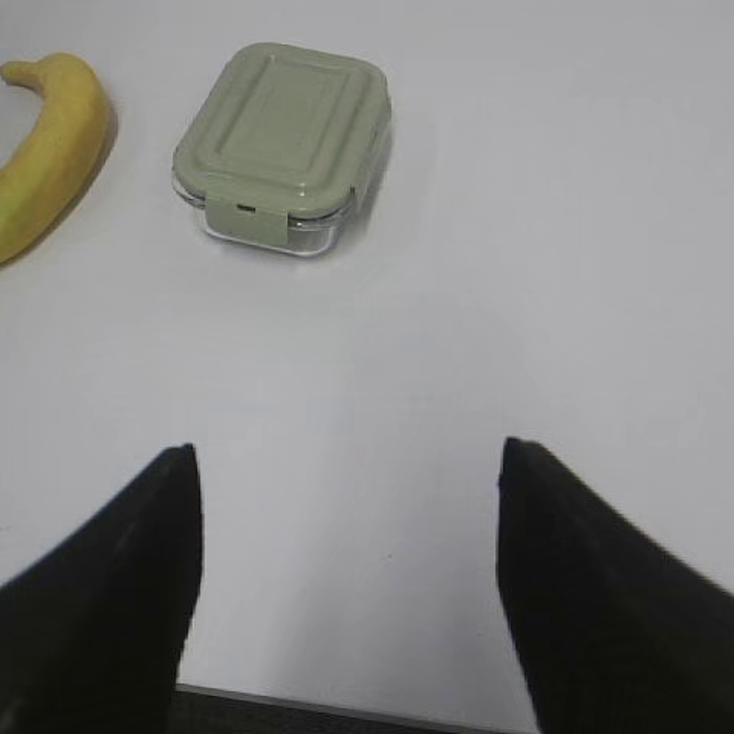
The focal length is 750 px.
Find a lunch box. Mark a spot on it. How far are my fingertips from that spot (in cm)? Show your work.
Where the fingertips would meet: at (351, 495), depth: about 12.1 cm
Lunch box: at (282, 144), depth: about 42.5 cm
Ahead = object depth - fingertip depth = 42.5 - 12.1 = 30.4 cm
Right of the fingertips: about -4.2 cm
Down from the fingertips: about -13.5 cm
Distance = sqrt(ahead^2 + right^2 + down^2) = sqrt(30.4^2 + (-4.2)^2 + (-13.5)^2) = 33.5 cm
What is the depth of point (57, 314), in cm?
41.9
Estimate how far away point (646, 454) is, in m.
0.39
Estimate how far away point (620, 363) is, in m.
0.42
